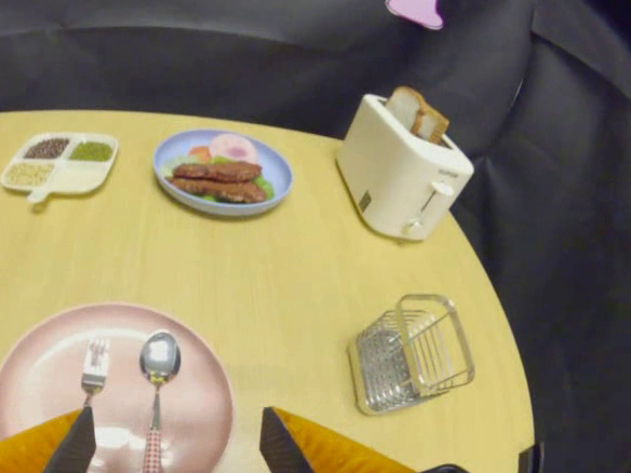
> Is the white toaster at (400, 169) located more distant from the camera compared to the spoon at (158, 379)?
Yep.
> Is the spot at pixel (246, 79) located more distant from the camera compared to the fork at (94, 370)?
Yep.
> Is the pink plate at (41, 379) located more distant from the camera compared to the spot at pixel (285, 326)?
Nope.
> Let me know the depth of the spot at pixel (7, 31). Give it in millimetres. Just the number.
376
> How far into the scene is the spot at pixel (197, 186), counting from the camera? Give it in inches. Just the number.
16.7
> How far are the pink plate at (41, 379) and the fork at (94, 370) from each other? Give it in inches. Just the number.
1.9
